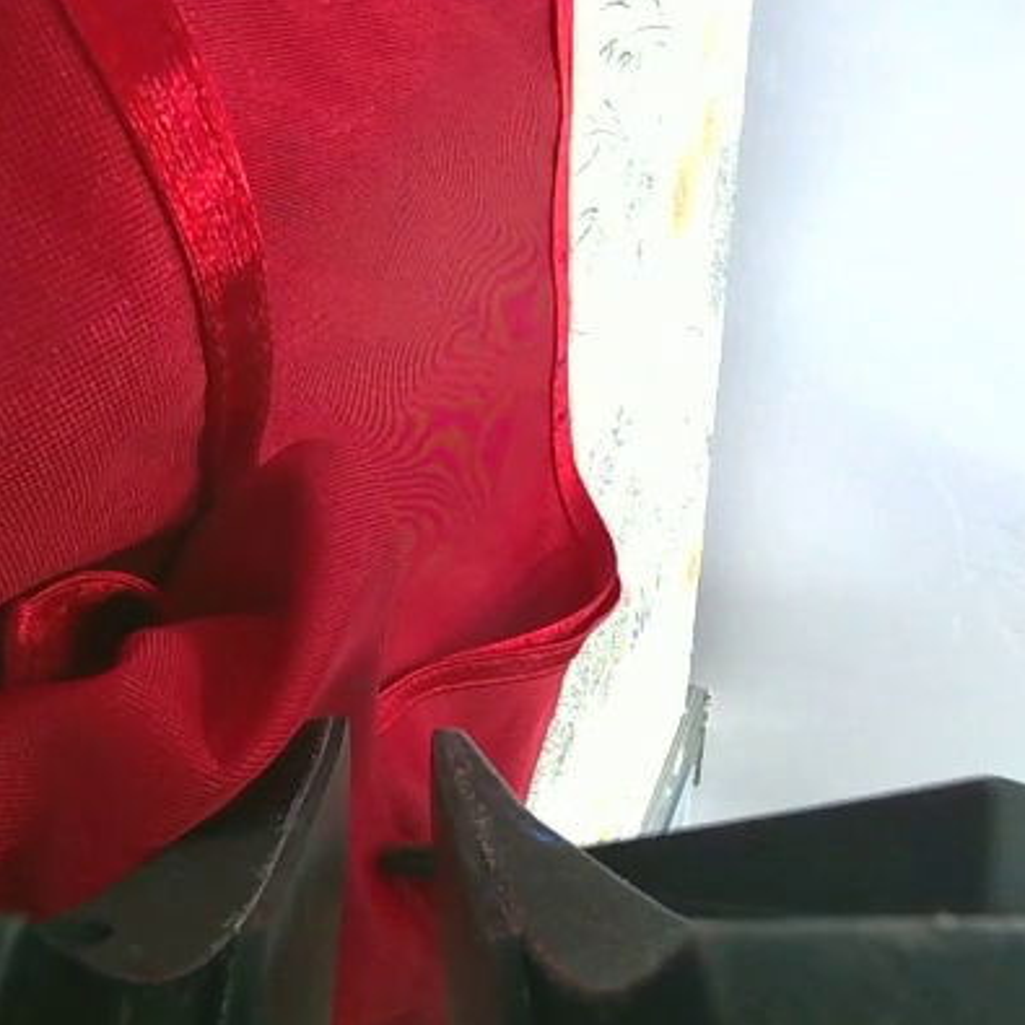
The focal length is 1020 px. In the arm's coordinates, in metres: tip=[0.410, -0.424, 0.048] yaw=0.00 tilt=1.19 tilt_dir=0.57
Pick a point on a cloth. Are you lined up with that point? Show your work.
Cloth: at (149, 455)
Going straight down, the gripper lands at: (221, 708)
Error right in the picture: about -0.032 m
Error up in the picture: about 0.047 m
Picture right, in the arm's axes = (cos(yaw), sin(yaw)) = (cos(0.00), sin(0.00)) = (1.000, 0.000)
Picture up, in the arm's axes = (-sin(yaw), cos(yaw)) = (0.000, 1.000)
Move = error right * picture right + error up * picture up = -0.032 * (1.000, 0.000) + 0.047 * (0.000, 1.000) = (-0.032, 0.047) m
Target = tip + move = (0.410, -0.424) + (-0.032, 0.047) = (0.378, -0.377) m
Length of the move = sqrt((-0.032)^2 + 0.047^2) = 0.057 m
Lined up (within 0.02 m)? 0.057 >= 0.02, so no
